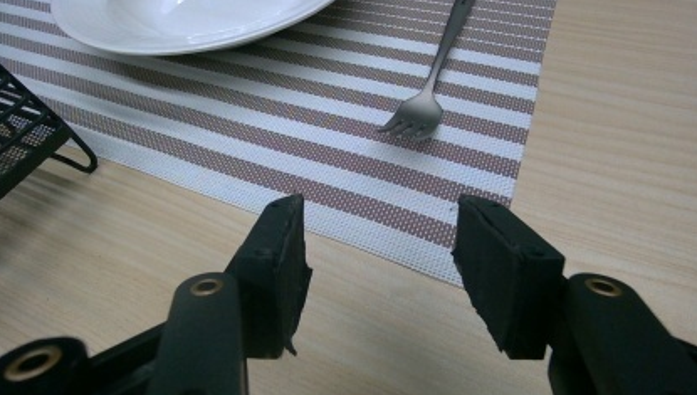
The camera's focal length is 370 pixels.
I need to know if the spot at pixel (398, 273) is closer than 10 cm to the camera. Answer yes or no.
no
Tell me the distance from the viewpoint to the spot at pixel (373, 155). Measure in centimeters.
The depth is 18.3 cm.
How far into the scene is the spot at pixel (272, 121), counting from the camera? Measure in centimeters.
20.3 cm or so.
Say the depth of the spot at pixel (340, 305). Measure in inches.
Approximately 5.6 in.
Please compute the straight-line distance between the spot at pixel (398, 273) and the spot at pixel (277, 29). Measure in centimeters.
Straight line: 14.0 cm.
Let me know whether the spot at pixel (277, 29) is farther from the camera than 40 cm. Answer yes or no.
no
